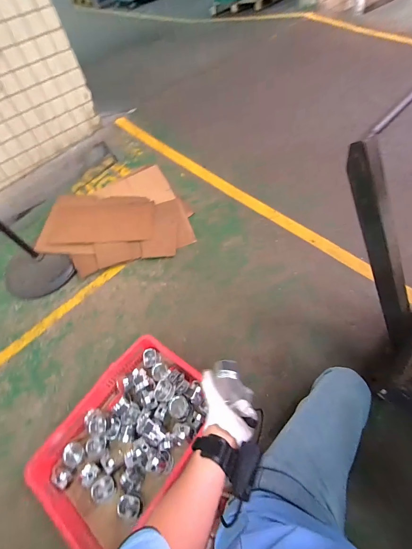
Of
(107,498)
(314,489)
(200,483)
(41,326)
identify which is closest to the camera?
(200,483)

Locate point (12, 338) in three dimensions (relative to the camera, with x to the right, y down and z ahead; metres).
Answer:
(-0.996, 0.329, 1.395)

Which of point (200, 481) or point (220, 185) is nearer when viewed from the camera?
point (200, 481)

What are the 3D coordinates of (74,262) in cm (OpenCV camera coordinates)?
(-75.2, -6.6, 155.5)

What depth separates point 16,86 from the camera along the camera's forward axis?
1738mm

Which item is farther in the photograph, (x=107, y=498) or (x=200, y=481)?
(x=107, y=498)

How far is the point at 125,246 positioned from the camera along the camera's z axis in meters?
1.57

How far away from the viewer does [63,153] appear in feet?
6.93

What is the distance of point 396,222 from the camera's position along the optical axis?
167.9 centimetres

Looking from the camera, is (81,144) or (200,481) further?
(81,144)

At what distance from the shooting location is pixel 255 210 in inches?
65.30

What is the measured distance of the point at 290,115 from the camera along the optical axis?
204.3 centimetres

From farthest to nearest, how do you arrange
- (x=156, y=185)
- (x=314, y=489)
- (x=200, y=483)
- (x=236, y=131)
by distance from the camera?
(x=236, y=131), (x=156, y=185), (x=314, y=489), (x=200, y=483)

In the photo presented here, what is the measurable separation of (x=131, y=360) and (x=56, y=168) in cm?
166.3

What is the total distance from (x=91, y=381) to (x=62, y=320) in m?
0.37

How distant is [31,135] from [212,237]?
4.952 feet

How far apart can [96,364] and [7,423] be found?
43.4 cm

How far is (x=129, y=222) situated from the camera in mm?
1649

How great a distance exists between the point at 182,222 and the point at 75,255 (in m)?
0.65

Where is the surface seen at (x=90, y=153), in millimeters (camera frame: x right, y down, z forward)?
(-887, -927, 2081)

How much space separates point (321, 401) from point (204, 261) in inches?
40.08

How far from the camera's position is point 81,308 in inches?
56.37

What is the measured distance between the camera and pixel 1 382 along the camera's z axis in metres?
1.27
